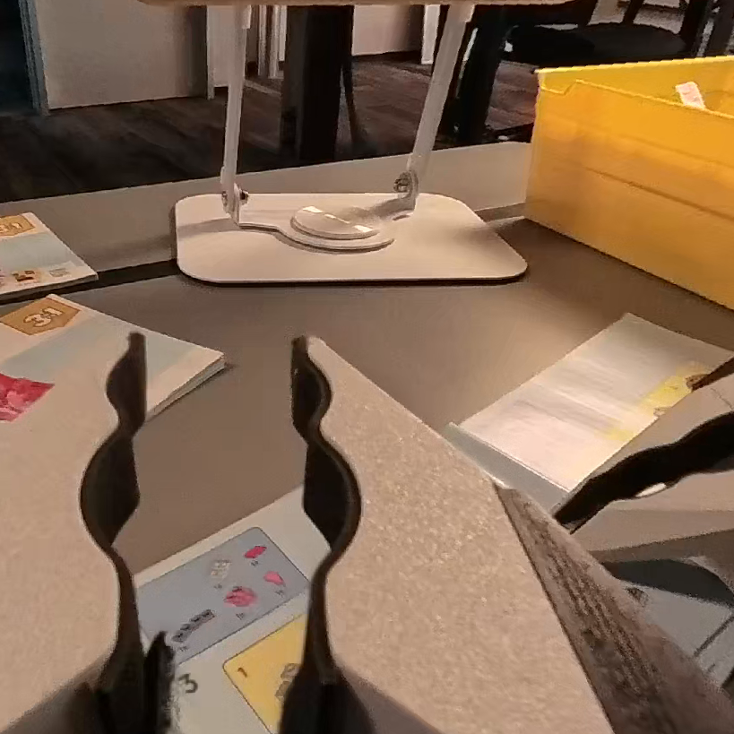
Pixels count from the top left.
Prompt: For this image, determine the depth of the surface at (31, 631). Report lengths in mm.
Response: 67 millimetres.

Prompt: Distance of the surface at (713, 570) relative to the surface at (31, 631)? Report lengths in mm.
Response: 237 millimetres.

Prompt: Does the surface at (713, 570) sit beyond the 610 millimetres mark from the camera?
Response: Nope.

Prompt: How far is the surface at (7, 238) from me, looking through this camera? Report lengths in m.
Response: 0.456 metres.

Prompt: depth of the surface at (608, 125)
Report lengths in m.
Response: 0.512 metres.

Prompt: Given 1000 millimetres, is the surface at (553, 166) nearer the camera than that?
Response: Yep.

